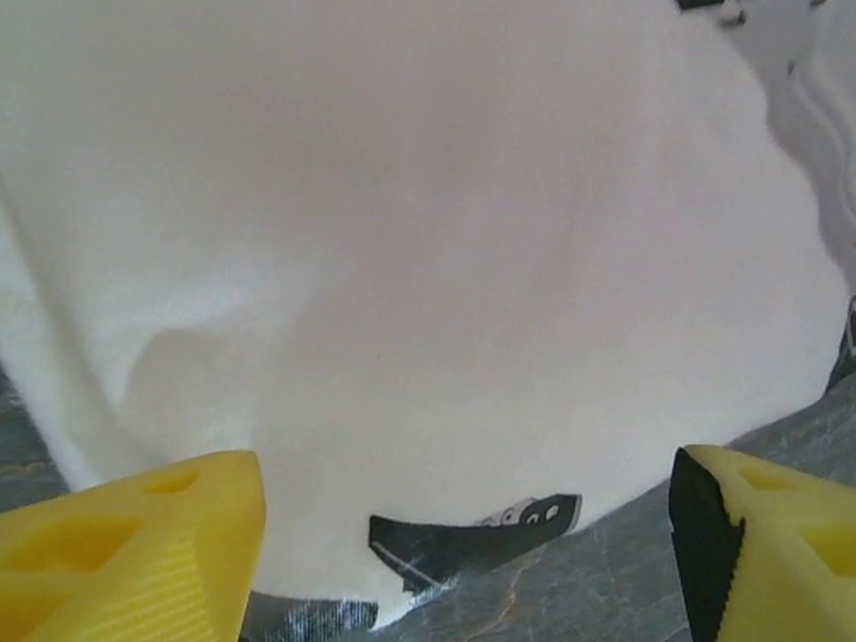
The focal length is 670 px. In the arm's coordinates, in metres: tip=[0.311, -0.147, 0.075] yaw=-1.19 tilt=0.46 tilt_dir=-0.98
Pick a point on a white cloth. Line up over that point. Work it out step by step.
White cloth: at (341, 160)
Going straight down, the gripper lands at: (354, 325)
Error right in the image ≈ 0.003 m
Error up in the image ≈ 0.033 m
Image right, in the arm's axes = (cos(yaw), sin(yaw)) = (cos(-1.19), sin(-1.19)) = (0.372, -0.928)
Image up, in the arm's axes = (-sin(yaw), cos(yaw)) = (0.928, 0.372)
Move = error right × image right + error up × image up = 0.003 × (0.372, -0.928) + 0.033 × (0.928, 0.372) = (0.032, 0.009) m
New position = tip + move = (0.311, -0.147) + (0.032, 0.009) = (0.343, -0.138) m
Length of the move = √(0.032² + 0.009²) = 0.033 m
Lined up before moving (within 0.02 m)? 0.033 ≥ 0.02, so no
